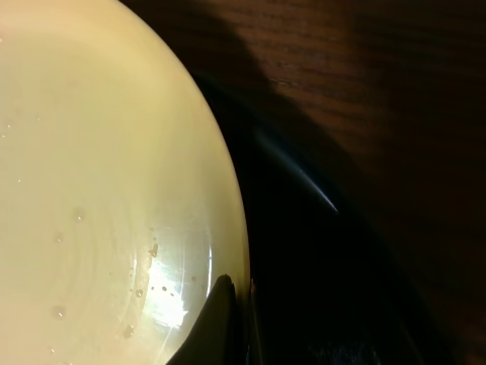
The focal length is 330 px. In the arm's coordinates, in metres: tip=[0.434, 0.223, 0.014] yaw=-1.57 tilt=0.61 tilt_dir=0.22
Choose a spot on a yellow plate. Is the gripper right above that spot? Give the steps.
Yellow plate: at (78, 229)
Going straight down, the gripper lands at: (240, 290)
Error right in the picture ≈ -0.063 m
Error up in the picture ≈ 0.021 m
Picture right, in the arm's axes = (cos(yaw), sin(yaw)) = (cos(-1.57), sin(-1.57)) = (0.001, -1.000)
Picture up, in the arm's axes = (-sin(yaw), cos(yaw)) = (1.000, 0.001)
Move = error right * picture right + error up * picture up = -0.063 * (0.001, -1.000) + 0.021 * (1.000, 0.001) = (0.021, 0.063) m
Target = tip + move = (0.434, 0.223) + (0.021, 0.063) = (0.455, 0.286) m
Length of the move = sqrt(0.021^2 + 0.063^2) = 0.066 m
Lined up (within 0.02 m)? 0.066 >= 0.02, so no
